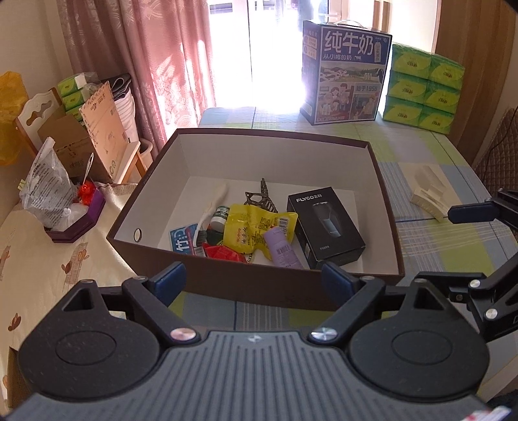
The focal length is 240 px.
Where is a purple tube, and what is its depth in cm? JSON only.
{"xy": [283, 255], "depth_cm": 32.3}
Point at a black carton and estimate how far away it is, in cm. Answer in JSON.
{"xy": [328, 235], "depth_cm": 32.9}
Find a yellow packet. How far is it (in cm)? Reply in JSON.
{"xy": [247, 221], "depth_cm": 37.0}
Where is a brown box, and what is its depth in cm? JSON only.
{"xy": [103, 136], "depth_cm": 92.5}
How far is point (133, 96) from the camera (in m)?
1.315
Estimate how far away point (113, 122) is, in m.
1.038
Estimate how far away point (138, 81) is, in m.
1.247
